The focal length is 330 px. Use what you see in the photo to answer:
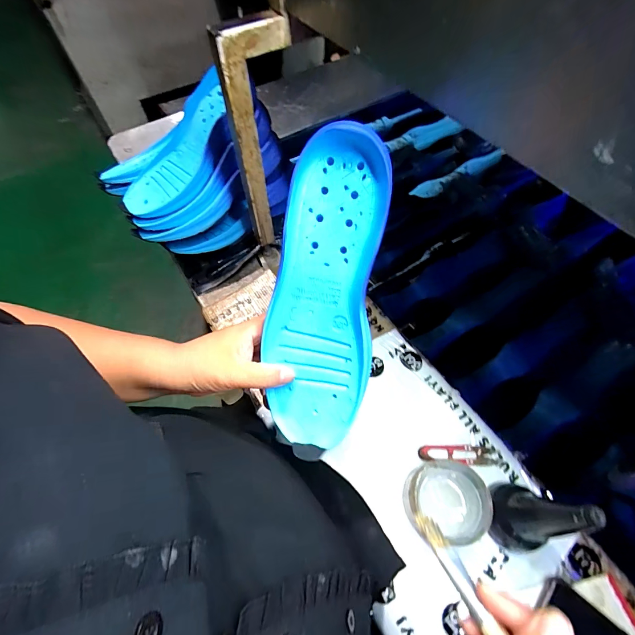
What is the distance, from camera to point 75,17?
1.139 m

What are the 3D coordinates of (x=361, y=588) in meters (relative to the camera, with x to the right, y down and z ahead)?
(0.037, 0.233, 0.281)

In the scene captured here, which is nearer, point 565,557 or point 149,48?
point 565,557

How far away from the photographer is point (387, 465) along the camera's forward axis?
16.74 inches

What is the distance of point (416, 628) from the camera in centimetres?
34.1

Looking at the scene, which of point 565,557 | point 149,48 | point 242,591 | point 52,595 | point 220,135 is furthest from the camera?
point 149,48

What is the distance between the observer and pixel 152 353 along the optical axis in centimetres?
30.8

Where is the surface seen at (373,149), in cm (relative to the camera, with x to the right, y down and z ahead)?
(4.1, -12.4, 24.0)

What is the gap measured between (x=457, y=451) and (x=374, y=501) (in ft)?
0.413

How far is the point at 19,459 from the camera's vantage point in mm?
137

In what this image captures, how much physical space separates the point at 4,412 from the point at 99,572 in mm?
79

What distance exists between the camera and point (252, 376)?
28.5 centimetres

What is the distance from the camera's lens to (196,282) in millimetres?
565

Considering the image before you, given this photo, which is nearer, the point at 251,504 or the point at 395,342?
the point at 251,504

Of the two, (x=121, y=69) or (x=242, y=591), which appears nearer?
(x=242, y=591)

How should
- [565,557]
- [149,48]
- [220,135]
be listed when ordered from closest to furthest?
[565,557] → [220,135] → [149,48]

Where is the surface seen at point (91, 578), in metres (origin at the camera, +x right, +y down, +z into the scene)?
(-0.089, 0.103, 0.128)

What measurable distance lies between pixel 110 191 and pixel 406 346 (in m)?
0.552

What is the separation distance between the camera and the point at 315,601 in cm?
22.1

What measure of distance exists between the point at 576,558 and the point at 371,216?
17.69 inches

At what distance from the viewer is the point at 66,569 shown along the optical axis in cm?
12.4

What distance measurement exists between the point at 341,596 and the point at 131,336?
29.1 centimetres
